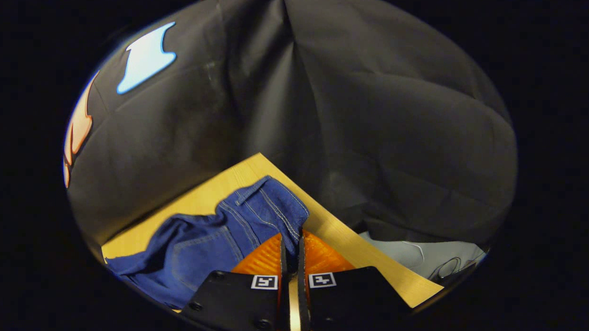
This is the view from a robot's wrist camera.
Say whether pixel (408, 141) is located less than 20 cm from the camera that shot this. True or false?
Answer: False
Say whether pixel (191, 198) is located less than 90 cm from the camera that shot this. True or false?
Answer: True
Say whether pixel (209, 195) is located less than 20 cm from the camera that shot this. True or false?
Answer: False
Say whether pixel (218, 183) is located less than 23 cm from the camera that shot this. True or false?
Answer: False
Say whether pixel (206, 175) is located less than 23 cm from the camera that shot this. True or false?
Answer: False
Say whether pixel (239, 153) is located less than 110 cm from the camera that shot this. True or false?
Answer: True
